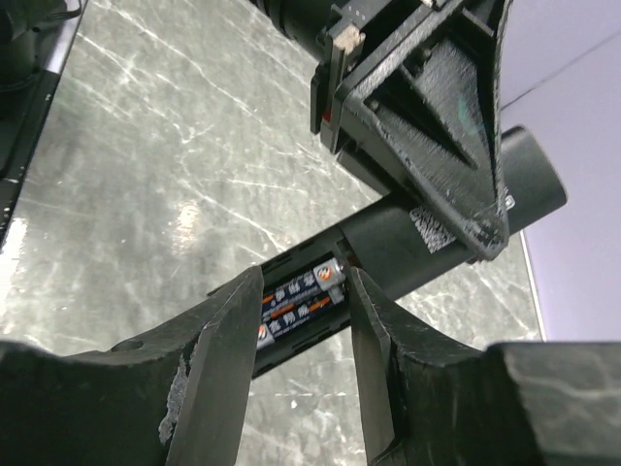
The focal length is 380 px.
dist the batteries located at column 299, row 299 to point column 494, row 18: 13.3 cm.
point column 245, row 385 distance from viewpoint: 12.1 cm.
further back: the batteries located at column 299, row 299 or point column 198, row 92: Point column 198, row 92.
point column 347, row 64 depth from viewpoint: 13.0 cm.
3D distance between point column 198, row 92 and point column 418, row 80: 34.2 cm.
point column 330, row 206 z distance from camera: 47.4 cm.
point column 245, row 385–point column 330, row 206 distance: 36.4 cm.
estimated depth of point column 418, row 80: 14.9 cm.
